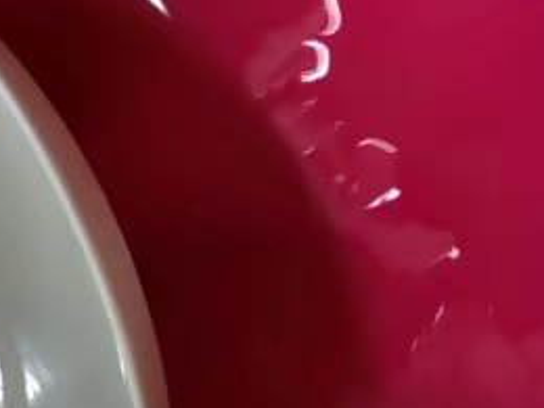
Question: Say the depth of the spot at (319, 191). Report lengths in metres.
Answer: 0.109 m.

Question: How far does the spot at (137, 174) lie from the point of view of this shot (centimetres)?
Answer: 11.8 cm.

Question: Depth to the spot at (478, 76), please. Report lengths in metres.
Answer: 0.100 m.

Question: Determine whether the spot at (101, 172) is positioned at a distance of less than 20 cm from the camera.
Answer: Yep.

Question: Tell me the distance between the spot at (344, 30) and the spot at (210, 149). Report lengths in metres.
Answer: 0.028 m.

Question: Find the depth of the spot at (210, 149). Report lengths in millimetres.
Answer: 113 mm.

